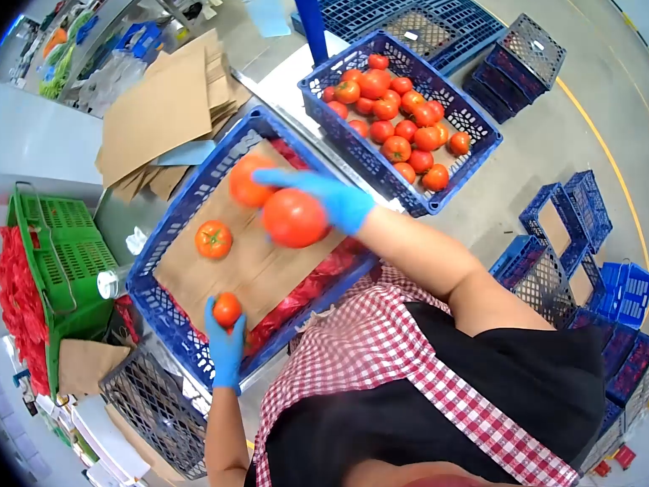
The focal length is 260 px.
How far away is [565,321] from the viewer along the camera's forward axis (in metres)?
0.967

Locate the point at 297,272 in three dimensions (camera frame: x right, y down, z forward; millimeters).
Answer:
(-52, 55, 500)

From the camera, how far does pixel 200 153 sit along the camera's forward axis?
1.909 feet

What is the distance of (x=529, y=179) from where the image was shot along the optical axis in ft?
4.052

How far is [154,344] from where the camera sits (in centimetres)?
67.1

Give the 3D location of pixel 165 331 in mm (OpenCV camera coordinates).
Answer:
(-365, 197, 480)

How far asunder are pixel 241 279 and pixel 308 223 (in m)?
0.291

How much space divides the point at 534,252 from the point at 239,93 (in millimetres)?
1538

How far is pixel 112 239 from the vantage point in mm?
627

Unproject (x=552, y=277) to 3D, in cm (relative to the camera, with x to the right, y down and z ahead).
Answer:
(117.2, 18.1, 94.7)

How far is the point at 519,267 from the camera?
110.6cm

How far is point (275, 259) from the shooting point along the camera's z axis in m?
0.502

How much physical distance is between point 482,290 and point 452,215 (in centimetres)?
124.4

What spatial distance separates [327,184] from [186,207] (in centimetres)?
33.1

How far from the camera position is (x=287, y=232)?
0.953 ft

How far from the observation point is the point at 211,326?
0.453 metres
